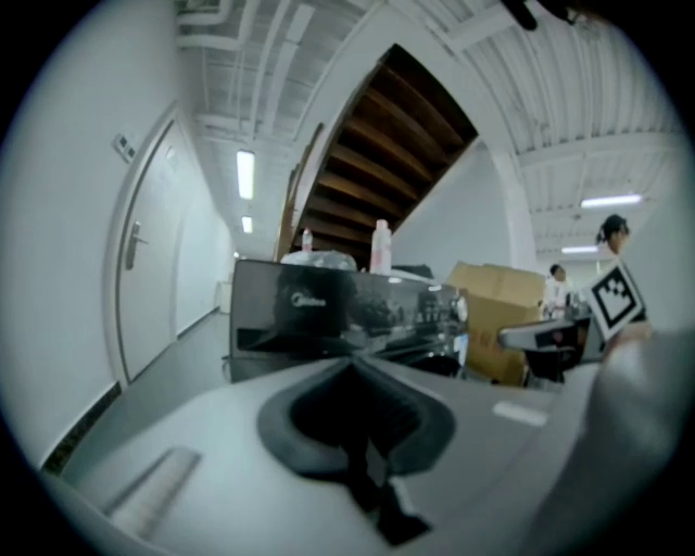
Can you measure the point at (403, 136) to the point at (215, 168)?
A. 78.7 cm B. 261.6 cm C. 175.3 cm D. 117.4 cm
B
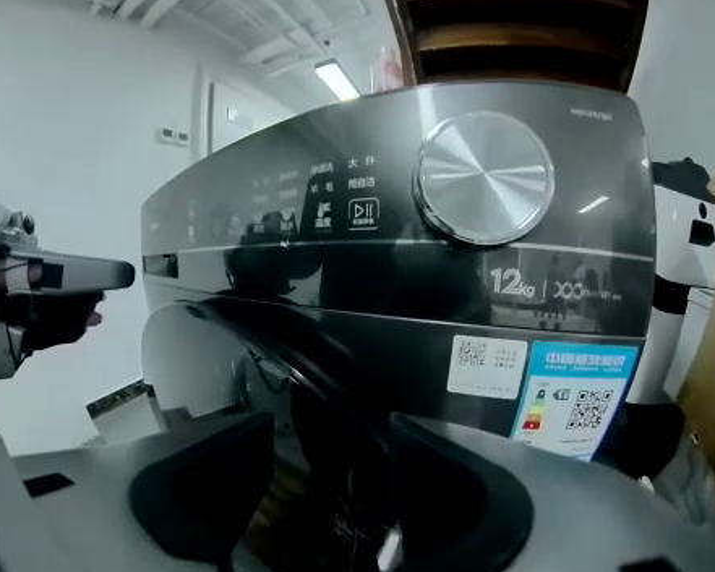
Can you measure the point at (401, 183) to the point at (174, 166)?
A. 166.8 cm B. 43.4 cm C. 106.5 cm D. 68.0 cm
A
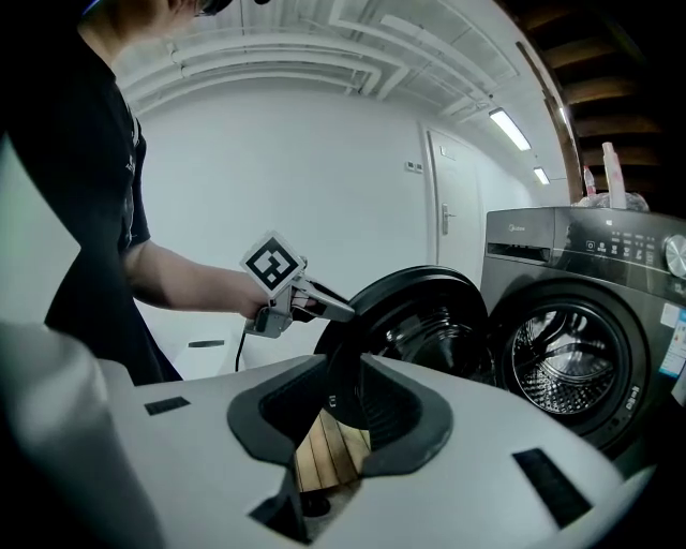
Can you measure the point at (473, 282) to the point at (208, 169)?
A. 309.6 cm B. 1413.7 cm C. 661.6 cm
A
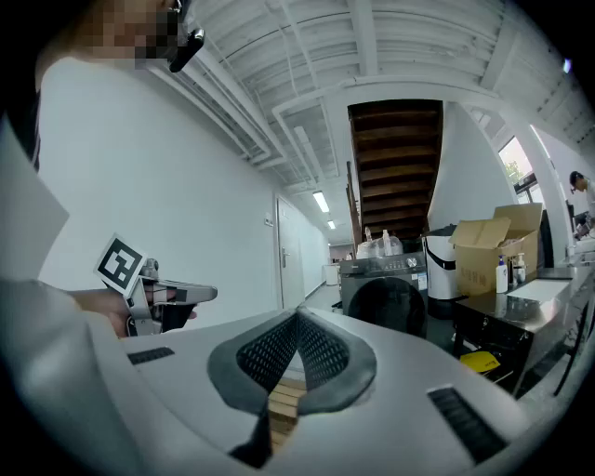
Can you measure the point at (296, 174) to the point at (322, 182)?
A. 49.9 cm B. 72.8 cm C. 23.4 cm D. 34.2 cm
B
